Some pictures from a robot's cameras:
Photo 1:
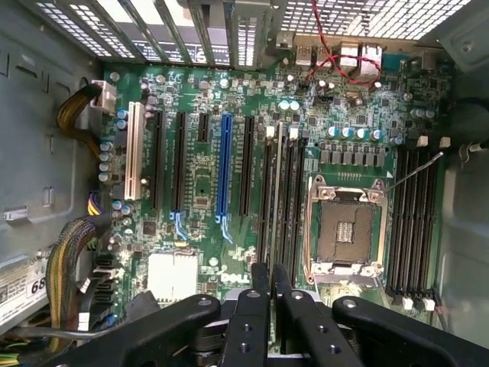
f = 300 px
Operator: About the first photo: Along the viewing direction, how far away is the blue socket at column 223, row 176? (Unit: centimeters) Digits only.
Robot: 26.8
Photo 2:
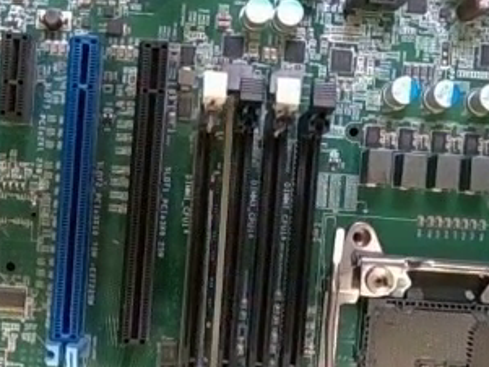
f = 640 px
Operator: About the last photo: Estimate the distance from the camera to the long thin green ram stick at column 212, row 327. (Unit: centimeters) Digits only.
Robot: 18.4
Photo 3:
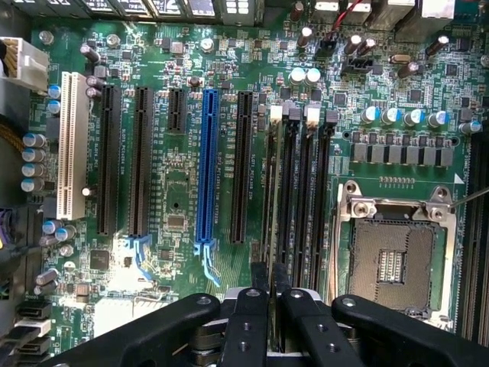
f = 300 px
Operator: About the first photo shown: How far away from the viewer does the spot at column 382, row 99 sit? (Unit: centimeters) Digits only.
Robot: 27.5
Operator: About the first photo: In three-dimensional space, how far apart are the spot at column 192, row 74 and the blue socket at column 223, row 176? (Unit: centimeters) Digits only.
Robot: 9.7
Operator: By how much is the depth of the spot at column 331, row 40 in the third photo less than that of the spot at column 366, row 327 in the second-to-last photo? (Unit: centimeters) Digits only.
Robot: 3.7
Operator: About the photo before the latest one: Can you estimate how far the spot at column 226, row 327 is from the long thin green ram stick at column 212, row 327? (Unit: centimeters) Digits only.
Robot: 1.2
